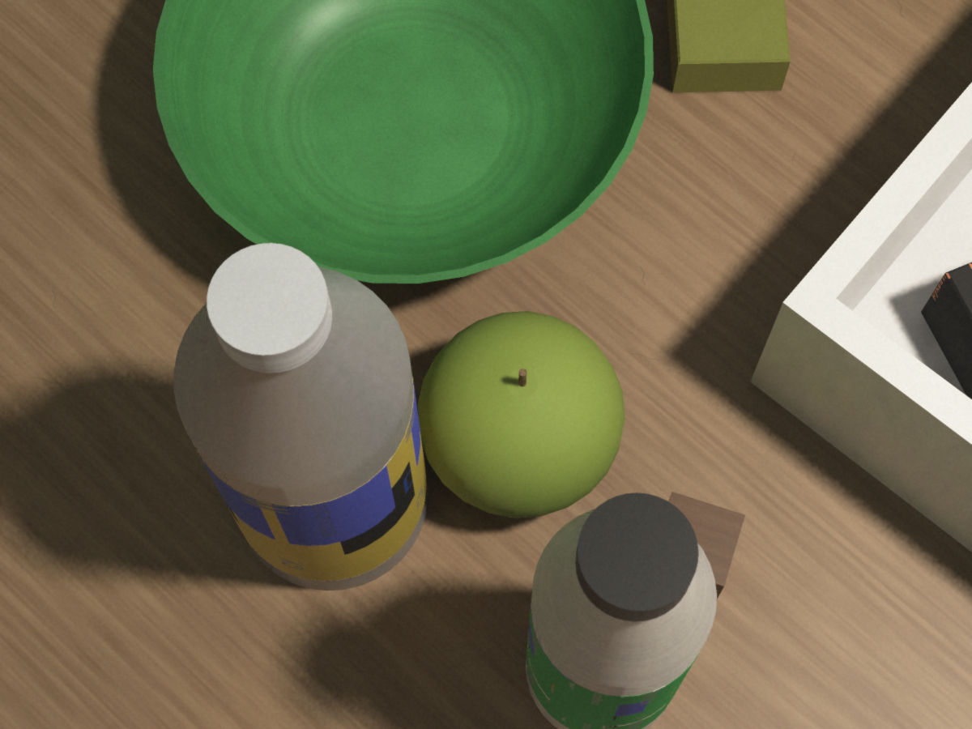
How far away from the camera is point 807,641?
583 mm

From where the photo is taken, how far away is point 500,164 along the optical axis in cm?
63.9

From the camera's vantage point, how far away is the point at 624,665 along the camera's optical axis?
45.8cm

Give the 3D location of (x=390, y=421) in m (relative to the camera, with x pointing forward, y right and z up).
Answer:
(0.474, -0.026, -0.016)

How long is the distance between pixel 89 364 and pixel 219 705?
5.19 inches

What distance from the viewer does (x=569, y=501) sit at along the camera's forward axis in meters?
0.565

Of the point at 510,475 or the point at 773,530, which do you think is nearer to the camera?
the point at 510,475

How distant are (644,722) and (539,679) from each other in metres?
0.041

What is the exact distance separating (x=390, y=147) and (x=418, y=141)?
0.011m

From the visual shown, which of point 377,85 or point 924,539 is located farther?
point 377,85

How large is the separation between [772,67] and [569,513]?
0.182 metres

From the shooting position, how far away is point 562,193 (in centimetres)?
61.2

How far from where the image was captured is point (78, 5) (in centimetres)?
66.9

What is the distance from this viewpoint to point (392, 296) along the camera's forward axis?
2.056 ft

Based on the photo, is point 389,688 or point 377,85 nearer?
point 389,688

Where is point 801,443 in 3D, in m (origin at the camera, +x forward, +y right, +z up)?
(0.607, 0.111, -0.028)

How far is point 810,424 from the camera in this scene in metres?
0.606
